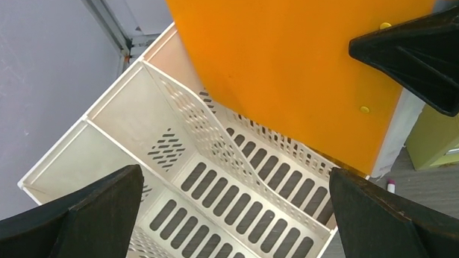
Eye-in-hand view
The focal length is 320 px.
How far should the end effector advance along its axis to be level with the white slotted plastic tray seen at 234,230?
127 millimetres.

